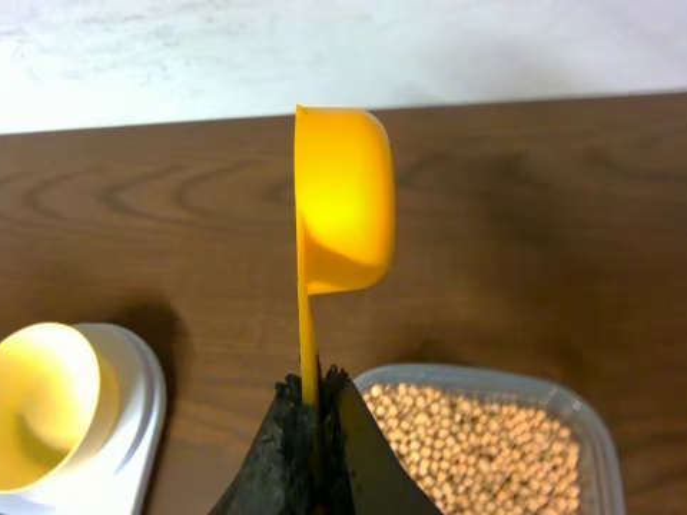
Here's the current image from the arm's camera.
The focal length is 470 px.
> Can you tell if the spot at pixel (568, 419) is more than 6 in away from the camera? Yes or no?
yes
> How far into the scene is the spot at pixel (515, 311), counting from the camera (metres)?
The camera is 0.384 m from the spot at pixel (515, 311).
